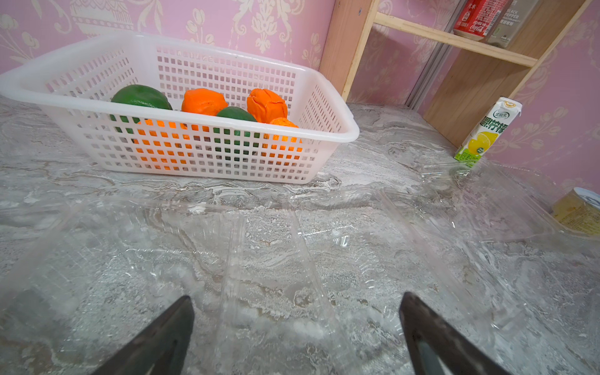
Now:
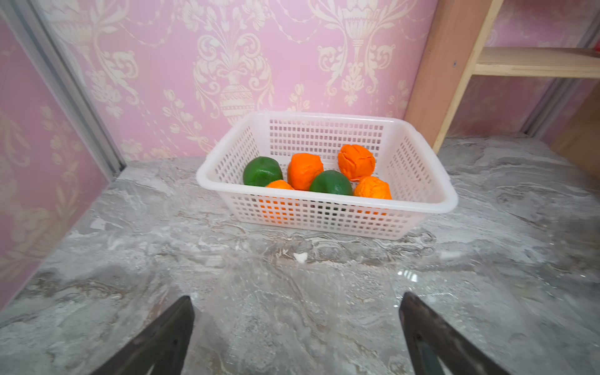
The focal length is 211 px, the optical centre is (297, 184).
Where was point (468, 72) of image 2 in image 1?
[370, 19]
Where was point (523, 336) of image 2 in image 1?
[404, 251]
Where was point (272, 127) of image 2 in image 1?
[161, 59]
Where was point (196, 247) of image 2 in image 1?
[18, 206]
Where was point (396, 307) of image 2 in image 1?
[303, 245]
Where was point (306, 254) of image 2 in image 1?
[204, 204]
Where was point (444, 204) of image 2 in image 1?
[347, 134]
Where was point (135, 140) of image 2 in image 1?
out of view
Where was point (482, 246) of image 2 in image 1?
[377, 187]
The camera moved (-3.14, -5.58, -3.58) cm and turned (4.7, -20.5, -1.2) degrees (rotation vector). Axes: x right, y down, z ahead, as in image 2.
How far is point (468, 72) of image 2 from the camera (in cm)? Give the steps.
In image 1: (370, 19)
Lens distortion: small, but non-square pixels can throw off triangulation
Estimated depth: about 33.7 cm
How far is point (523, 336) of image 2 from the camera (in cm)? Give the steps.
In image 1: (404, 251)
Lens distortion: small, but non-square pixels can throw off triangulation
Estimated depth: about 24.1 cm
